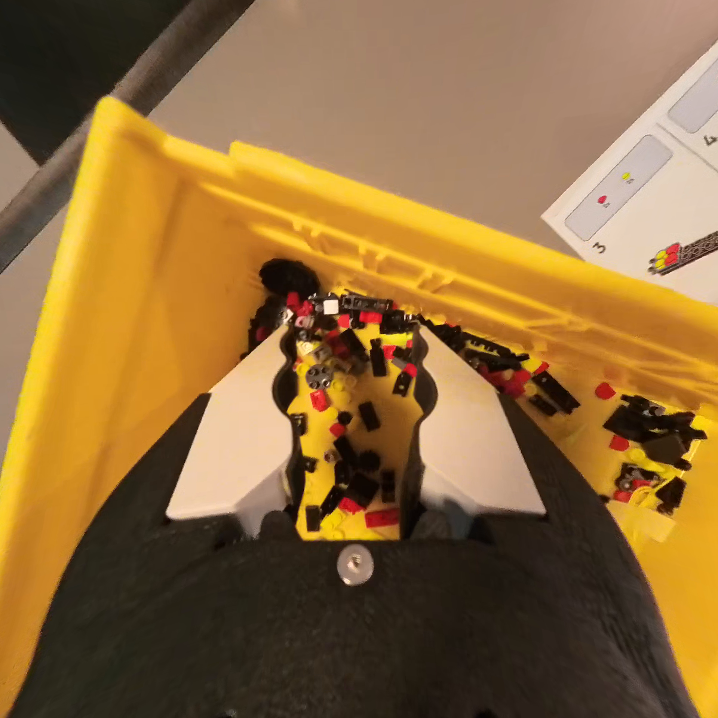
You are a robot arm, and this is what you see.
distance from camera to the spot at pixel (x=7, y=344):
19 cm.
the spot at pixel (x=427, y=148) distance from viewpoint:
17 cm.
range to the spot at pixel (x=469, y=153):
16 cm.
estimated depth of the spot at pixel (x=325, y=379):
18 cm.
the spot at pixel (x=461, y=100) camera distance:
16 cm.
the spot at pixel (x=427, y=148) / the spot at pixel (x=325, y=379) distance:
14 cm.
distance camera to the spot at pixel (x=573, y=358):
14 cm.
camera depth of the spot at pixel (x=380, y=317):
17 cm.
